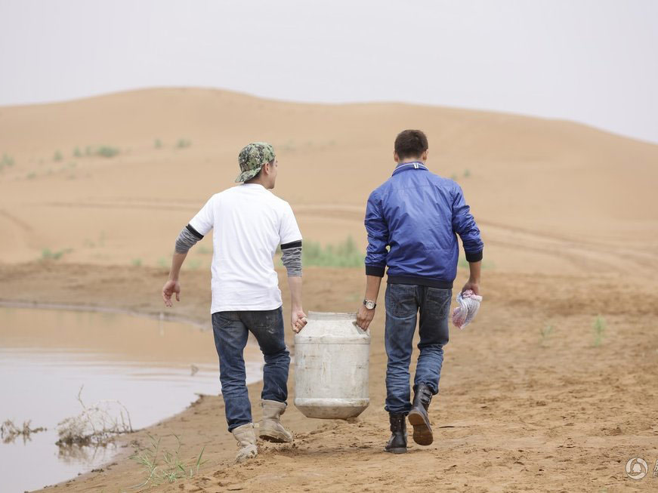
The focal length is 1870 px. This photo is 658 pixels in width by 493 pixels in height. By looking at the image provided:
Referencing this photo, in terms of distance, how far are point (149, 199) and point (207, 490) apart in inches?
2440

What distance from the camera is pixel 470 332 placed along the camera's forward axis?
83.9ft

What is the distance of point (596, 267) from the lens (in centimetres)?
4421

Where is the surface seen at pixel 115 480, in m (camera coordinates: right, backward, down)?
(-1.43, -12.55, 1.57)

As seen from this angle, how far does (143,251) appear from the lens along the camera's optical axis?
50593 millimetres

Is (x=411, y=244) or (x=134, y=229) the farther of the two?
(x=134, y=229)

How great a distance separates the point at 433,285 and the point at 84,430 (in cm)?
513

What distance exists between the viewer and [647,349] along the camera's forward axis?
69.2 ft

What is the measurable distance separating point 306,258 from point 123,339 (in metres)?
19.9

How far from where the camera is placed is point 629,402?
1462cm

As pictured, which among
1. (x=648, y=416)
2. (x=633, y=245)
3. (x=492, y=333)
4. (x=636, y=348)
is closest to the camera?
(x=648, y=416)

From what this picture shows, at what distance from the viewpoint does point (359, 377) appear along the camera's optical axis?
11874 millimetres

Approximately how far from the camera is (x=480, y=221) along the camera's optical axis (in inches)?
2410

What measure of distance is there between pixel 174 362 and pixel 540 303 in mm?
8313

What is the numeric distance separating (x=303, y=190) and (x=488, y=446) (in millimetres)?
65354

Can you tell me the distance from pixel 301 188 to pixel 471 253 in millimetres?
65997

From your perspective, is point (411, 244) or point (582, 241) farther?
point (582, 241)

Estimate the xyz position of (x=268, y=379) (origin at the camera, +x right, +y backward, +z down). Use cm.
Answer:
(-38, -1186, 84)

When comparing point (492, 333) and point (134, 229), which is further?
point (134, 229)

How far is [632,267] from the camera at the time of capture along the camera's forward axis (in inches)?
1736

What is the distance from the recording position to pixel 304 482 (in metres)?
9.90

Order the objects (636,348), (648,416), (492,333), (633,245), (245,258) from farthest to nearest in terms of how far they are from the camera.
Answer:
(633,245), (492,333), (636,348), (648,416), (245,258)

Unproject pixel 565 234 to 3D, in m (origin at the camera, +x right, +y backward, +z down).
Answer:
(7.26, -57.40, -0.37)
